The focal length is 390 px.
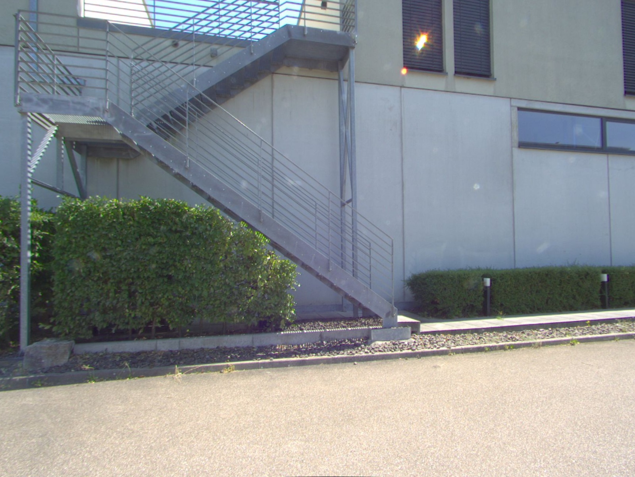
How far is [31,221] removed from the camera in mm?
5284

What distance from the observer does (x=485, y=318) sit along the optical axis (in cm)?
756

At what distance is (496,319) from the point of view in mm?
7167

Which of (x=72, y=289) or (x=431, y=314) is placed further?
(x=431, y=314)

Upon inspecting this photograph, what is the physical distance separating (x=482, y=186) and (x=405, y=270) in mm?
2732

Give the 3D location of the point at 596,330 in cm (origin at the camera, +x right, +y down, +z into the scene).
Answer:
(488, 155, 661)

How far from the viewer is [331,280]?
5889mm

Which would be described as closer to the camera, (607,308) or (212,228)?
(212,228)

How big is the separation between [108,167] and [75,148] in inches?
26.1

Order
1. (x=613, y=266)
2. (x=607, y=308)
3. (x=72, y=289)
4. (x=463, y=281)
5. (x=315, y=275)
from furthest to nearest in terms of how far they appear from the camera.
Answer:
(x=613, y=266)
(x=607, y=308)
(x=463, y=281)
(x=315, y=275)
(x=72, y=289)

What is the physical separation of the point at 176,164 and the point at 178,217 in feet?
2.35

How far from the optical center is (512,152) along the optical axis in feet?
30.4

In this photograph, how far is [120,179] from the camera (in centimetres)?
747

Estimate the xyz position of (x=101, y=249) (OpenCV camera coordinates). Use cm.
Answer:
(-284, 14, 522)

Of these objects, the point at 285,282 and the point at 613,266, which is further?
the point at 613,266

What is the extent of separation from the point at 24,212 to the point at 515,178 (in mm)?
9513

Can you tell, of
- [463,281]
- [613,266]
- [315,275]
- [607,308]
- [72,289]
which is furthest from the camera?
[613,266]

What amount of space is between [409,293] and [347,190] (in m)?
2.58

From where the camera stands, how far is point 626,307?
832 centimetres

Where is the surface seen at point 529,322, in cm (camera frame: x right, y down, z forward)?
(383, 145, 689)

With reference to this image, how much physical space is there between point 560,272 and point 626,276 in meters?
1.69

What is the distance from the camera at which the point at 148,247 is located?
5284 mm

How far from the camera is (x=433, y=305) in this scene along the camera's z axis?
25.1 feet
